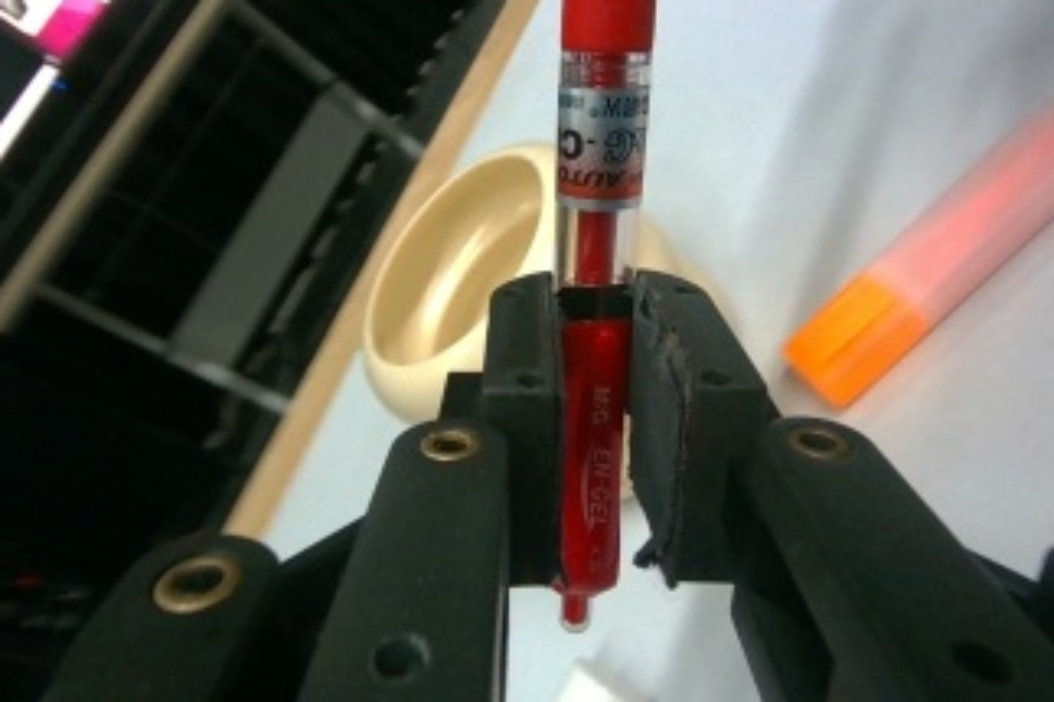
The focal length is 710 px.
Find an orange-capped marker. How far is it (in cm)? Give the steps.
Pixel: (1045, 164)
Edge pixels: (933, 204), (993, 270)
Apparent size = √((993 − 933)² + (270 − 204)²) = 89 px
Actual size ≈ 2.6 cm
Depth = focal length × actual size / apparent size = 710 × 2.6 / 89 = 20.7 cm
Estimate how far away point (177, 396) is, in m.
1.752
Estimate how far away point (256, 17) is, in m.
1.612
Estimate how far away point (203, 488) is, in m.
1.810
